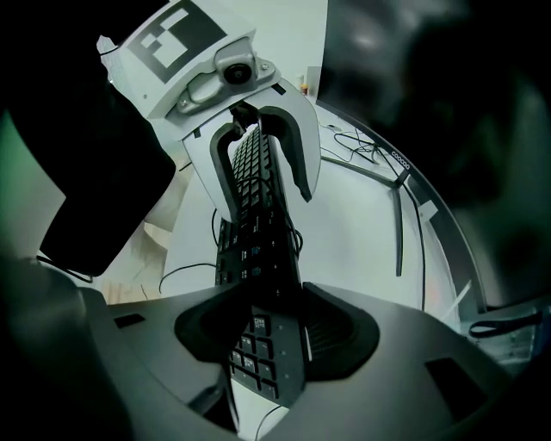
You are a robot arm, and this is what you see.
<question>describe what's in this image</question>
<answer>A wrist camera view of two robot grippers over a white table, both around a long black object with keys, with loose cables and a dark monitor-like panel off to the right.</answer>
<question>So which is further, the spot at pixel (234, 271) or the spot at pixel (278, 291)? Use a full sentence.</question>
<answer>Seen from the camera, of the spot at pixel (234, 271) and the spot at pixel (278, 291) the further one is the spot at pixel (234, 271).</answer>
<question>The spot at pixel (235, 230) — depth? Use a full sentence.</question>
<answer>The camera sees the spot at pixel (235, 230) at a depth of 13.9 centimetres.</answer>
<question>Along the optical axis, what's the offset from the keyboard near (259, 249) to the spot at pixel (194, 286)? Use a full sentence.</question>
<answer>From the camera, the spot at pixel (194, 286) is more distant than the keyboard near (259, 249) by 4.2 centimetres.</answer>
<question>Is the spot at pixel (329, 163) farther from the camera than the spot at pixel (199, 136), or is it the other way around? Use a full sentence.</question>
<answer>For the spot at pixel (329, 163) versus the spot at pixel (199, 136), the deeper object is the spot at pixel (329, 163).</answer>
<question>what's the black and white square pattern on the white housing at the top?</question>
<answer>a fiducial marker tag</answer>
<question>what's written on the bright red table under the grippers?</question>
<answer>The table is white, not red, and I can't see any writing on it.</answer>
